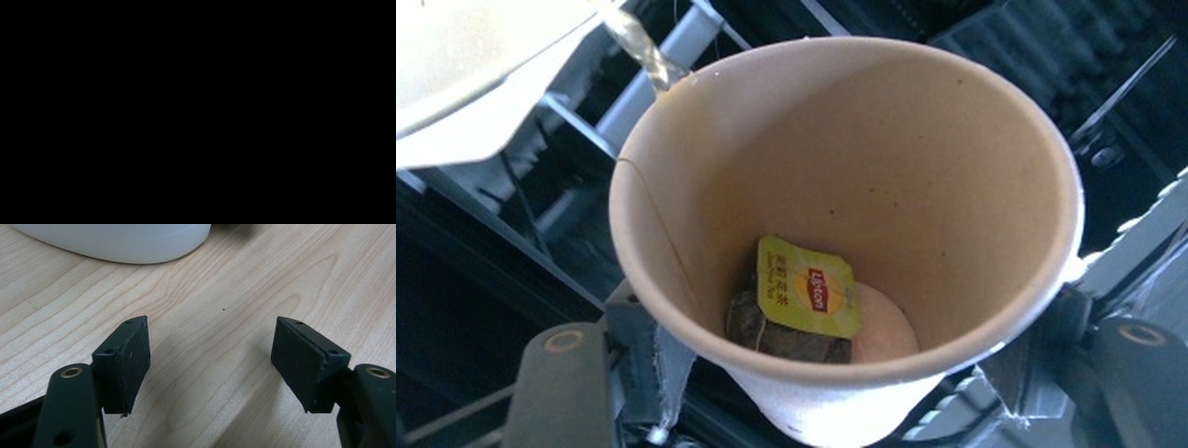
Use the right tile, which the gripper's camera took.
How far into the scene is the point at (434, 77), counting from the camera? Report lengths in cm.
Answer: Looking through the camera, the point at (434, 77) is about 27.4 centimetres away.
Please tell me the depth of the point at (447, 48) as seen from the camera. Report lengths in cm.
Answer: In this image, the depth of the point at (447, 48) is roughly 26.5 centimetres.
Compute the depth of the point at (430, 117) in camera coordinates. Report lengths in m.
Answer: The point at (430, 117) lies at roughly 0.299 metres from the camera.
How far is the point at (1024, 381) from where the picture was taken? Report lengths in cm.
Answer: The point at (1024, 381) lies at roughly 7.6 centimetres from the camera.
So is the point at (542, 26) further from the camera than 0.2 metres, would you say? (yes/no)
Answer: Yes.
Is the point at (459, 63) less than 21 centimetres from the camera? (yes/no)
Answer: No.
